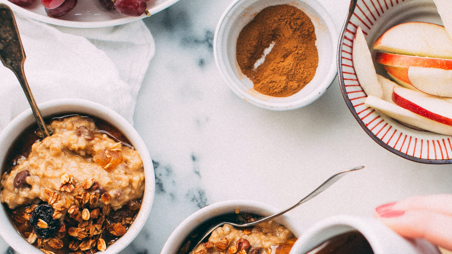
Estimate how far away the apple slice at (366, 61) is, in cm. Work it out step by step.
Endpoints: (358, 26), (381, 98)
Physical span ≈ 4.8 cm
Apparent span = √((381 - 358)² + (98 - 26)²) = 76 px
Focal length ≈ 980 px
Depth = focal length × physical span / apparent span = 980 × 4.8 / 76 = 61.9 cm
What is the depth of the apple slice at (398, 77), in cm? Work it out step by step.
Endpoints: (387, 65), (415, 90)
Physical span ≈ 2.4 cm
Apparent span = √((415 - 387)² + (90 - 65)²) = 38 px
Depth = focal length × physical span / apparent span = 980 × 2.4 / 38 = 61.9 cm
